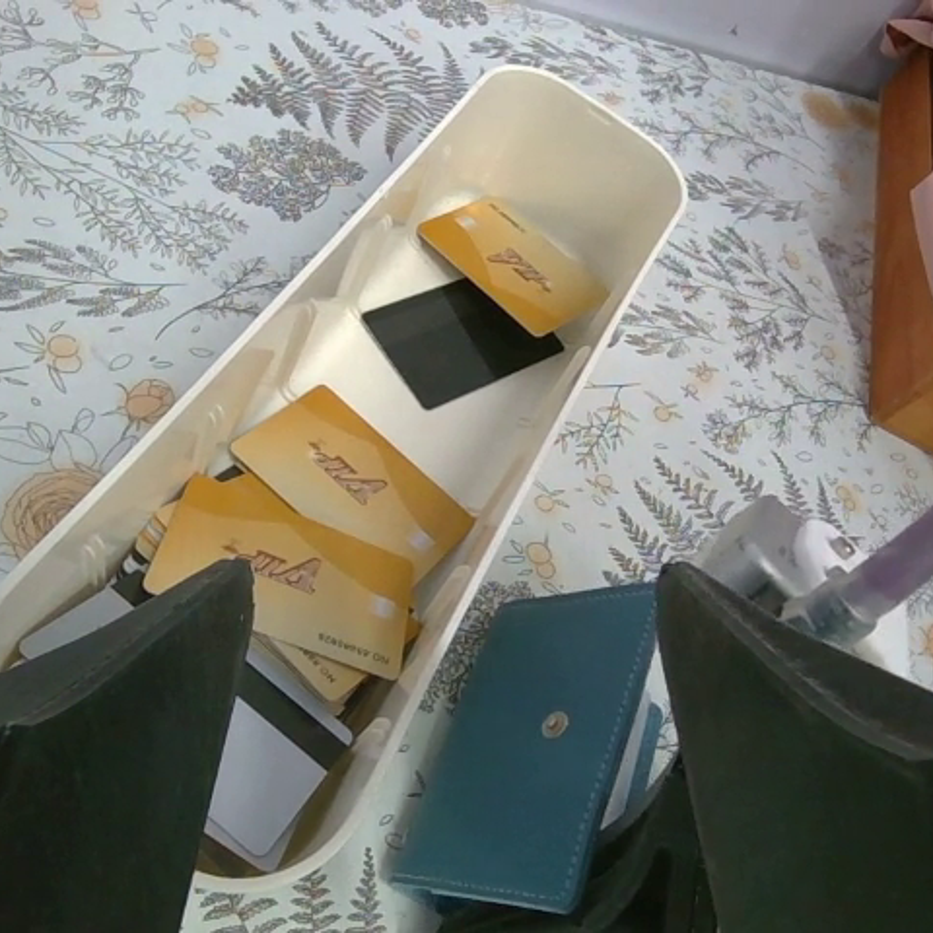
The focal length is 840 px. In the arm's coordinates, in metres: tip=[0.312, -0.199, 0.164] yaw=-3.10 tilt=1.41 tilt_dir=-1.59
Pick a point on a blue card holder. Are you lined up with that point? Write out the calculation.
Blue card holder: pixel (502, 836)
Spot straight below the gripper: (318, 734)
Gap right in the picture ≈ 0.055 m
Gap up in the picture ≈ -0.027 m
Picture right, in the arm's axes = (cos(yaw), sin(yaw)) = (cos(-3.10), sin(-3.10)) = (-0.999, -0.042)
Picture up, in the arm's axes = (-sin(yaw), cos(yaw)) = (0.042, -0.999)
Move = gap right × picture right + gap up × picture up = 0.055 × (-0.999, -0.042) + (-0.027) × (0.042, -0.999) = (-0.056, 0.025) m
Target = tip + move = (0.312, -0.199) + (-0.056, 0.025) = (0.256, -0.174) m
Distance to move = √((-0.056)² + 0.025²) = 0.061 m
Lined up (within 0.02 m)? 0.061 ≥ 0.02, so no
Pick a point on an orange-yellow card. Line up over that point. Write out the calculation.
Orange-yellow card: pixel (317, 455)
Spot straight below the gripper: (318, 734)
Gap right in the picture ≈ -0.006 m
Gap up in the picture ≈ 0.109 m
Picture right, in the arm's axes = (cos(yaw), sin(yaw)) = (cos(-3.10), sin(-3.10)) = (-0.999, -0.042)
Picture up, in the arm's axes = (-sin(yaw), cos(yaw)) = (0.042, -0.999)
Move = gap right × picture right + gap up × picture up = -0.006 × (-0.999, -0.042) + 0.109 × (0.042, -0.999) = (0.011, -0.109) m
Target = tip + move = (0.312, -0.199) + (0.011, -0.109) = (0.323, -0.308) m
Distance to move = √(0.011² + (-0.109)²) = 0.110 m
Lined up already (within 0.02 m)? 0.110 ≥ 0.02, so no
